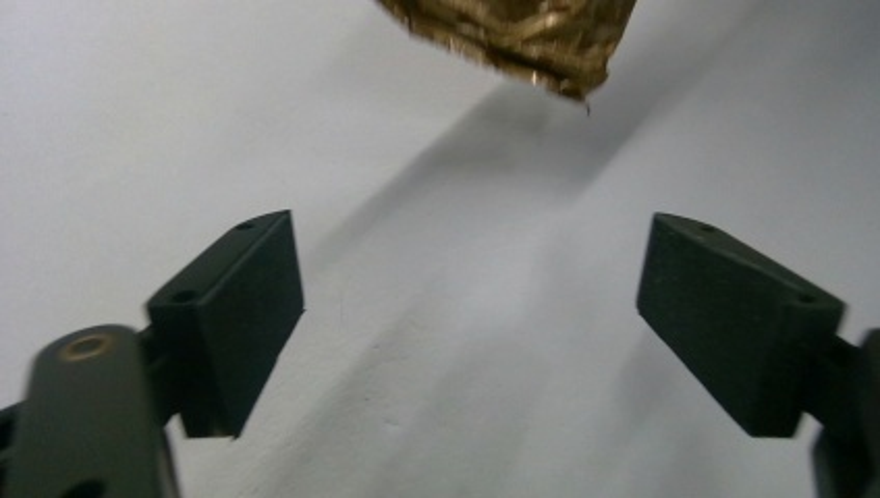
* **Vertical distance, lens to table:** 0.13 meters
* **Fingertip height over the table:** 0.03 meters
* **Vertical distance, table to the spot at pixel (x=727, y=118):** 0.00 meters
